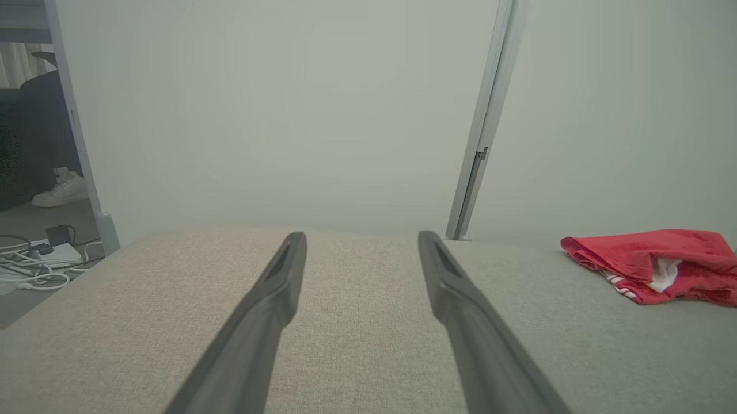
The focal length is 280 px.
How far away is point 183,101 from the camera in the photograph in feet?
2.012

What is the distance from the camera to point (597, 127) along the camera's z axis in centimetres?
70.8

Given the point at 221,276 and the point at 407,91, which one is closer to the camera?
the point at 221,276

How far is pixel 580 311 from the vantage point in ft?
1.090

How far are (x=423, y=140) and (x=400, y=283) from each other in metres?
0.450

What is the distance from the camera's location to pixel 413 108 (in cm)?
66.7

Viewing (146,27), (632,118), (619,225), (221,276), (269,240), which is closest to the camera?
(221,276)

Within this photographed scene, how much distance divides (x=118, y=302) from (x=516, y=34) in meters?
0.860

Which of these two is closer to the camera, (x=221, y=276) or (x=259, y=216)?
(x=221, y=276)

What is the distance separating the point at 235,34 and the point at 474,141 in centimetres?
59.2

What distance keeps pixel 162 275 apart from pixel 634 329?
1.836 feet

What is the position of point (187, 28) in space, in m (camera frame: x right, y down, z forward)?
(-0.366, -0.392, 0.555)

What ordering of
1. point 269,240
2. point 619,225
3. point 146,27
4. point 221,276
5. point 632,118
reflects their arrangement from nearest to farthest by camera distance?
point 221,276, point 269,240, point 146,27, point 632,118, point 619,225

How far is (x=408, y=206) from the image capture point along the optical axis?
757 mm

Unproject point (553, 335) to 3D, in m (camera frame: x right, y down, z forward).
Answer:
(0.193, 0.120, 0.288)

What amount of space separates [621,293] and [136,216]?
102.1 cm

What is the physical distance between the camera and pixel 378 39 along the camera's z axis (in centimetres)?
60.6

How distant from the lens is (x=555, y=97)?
67.8 cm

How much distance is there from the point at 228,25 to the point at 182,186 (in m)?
0.385

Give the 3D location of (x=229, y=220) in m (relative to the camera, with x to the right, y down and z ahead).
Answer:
(-0.364, 0.001, 0.740)

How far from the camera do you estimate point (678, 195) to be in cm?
78.7

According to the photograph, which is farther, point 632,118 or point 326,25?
point 632,118

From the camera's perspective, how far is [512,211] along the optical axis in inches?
31.20
